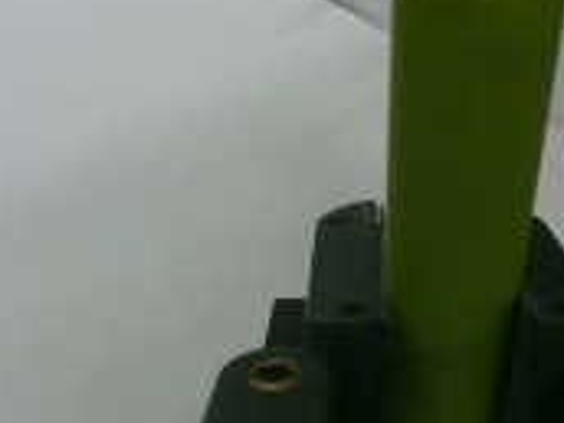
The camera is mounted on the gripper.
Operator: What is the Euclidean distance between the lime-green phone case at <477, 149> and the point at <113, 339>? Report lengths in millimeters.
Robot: Just about 160 mm.
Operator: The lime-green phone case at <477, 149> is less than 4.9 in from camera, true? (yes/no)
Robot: Yes
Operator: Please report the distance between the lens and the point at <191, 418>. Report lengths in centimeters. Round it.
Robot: Roughly 19 cm.
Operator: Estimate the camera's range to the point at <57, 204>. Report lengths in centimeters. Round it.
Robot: Approximately 25 cm.
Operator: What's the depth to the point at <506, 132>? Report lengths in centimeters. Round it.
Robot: Approximately 7 cm.
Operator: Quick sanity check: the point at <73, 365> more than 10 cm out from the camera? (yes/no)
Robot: Yes
